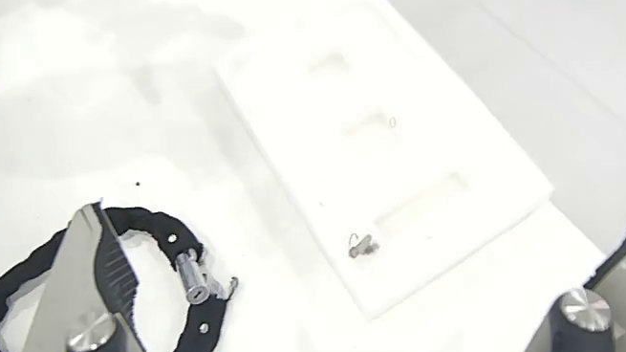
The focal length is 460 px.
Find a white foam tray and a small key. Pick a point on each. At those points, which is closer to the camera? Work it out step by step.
White foam tray: pixel (378, 143), depth: about 43.8 cm
Small key: pixel (364, 245), depth: about 39.3 cm
Comparison: 39.3 < 43.8
Closer: small key
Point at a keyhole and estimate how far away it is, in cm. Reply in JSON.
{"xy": [198, 293], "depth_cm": 37.6}
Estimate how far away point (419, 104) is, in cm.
45.1
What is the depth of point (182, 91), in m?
0.502
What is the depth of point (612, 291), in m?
0.082
